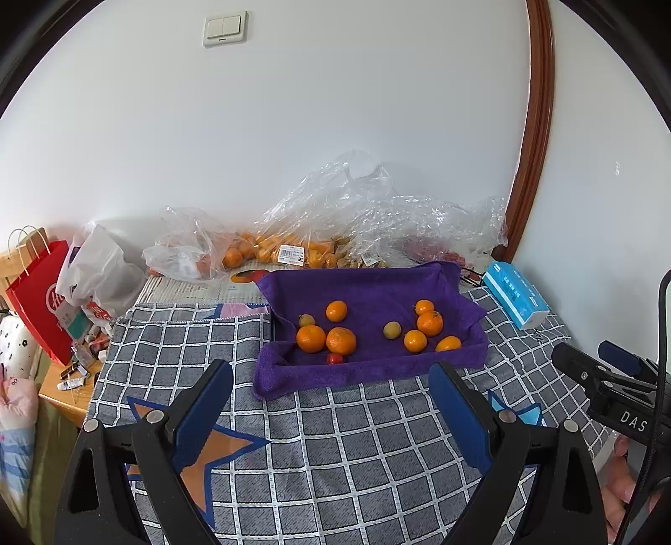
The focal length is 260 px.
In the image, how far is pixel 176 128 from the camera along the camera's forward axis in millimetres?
396

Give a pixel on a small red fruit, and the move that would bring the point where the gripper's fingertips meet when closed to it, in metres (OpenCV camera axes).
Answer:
(334, 359), offset (0.005, 0.053, 0.196)

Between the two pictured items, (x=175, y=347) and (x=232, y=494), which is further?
(x=175, y=347)

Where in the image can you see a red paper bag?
(36, 294)

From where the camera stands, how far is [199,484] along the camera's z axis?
0.623 ft

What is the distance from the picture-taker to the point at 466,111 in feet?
1.467

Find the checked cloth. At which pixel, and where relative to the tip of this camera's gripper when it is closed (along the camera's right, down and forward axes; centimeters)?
[336,453], offset (0.6, 14.4, 11.4)

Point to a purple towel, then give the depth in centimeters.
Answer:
(369, 294), 46.4 centimeters

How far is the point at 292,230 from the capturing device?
0.503 m

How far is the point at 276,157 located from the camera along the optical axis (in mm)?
482

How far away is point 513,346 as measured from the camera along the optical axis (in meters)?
0.369

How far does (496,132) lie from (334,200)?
495 millimetres

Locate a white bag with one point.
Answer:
(101, 268)

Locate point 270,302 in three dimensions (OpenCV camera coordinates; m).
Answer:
(-0.090, 0.016, 0.379)

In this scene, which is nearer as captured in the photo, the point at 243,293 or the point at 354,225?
the point at 243,293

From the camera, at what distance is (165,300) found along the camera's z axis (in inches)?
16.04

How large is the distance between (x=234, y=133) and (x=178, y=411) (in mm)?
540

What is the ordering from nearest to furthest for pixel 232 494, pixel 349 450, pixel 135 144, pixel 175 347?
pixel 232 494, pixel 349 450, pixel 175 347, pixel 135 144

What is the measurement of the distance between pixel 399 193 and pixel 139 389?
2.102ft

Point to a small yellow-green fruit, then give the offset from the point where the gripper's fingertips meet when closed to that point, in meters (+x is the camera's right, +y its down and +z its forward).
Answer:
(306, 320), offset (-0.036, 0.008, 0.248)

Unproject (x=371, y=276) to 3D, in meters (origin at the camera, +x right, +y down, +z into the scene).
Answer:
(0.075, -0.028, 0.476)

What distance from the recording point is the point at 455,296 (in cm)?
43.2

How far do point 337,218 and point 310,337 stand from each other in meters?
0.279
